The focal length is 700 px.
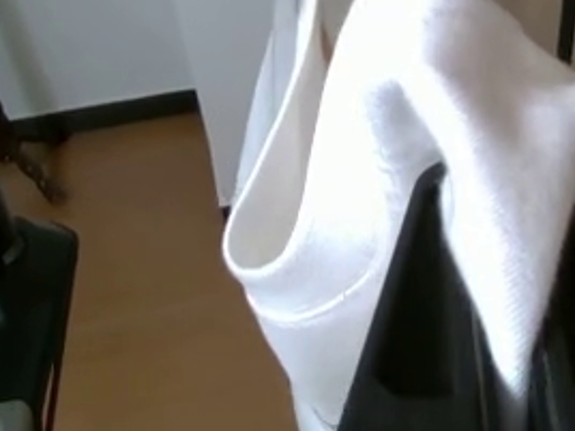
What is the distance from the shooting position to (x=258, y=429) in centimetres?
146.4

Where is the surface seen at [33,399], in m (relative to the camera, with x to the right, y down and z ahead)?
(-0.178, 0.133, 0.544)

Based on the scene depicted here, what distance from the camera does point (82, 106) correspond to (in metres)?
2.509

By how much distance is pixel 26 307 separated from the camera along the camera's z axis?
2.023 feet

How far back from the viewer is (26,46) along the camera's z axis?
2.396 m

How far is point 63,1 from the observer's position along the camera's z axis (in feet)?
7.725

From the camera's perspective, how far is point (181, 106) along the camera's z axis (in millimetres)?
2488

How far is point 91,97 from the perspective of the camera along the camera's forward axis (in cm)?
249.6

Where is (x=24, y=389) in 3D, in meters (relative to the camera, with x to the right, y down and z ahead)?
(-0.186, 0.126, 0.549)

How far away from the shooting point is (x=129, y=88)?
2.477 m

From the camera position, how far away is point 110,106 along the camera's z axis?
8.218ft
